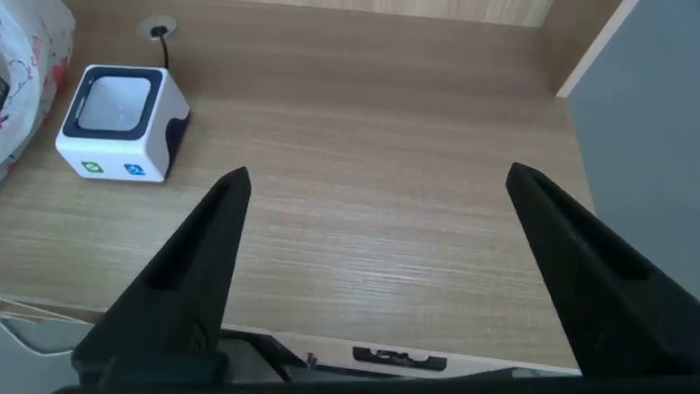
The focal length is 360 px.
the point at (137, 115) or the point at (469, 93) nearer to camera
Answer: The point at (137, 115).
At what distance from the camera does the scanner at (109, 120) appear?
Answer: 361 mm.
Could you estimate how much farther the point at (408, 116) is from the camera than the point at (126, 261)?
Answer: 102 mm.
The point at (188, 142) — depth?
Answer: 417 mm.
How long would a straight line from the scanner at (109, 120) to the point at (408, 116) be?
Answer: 328 mm.
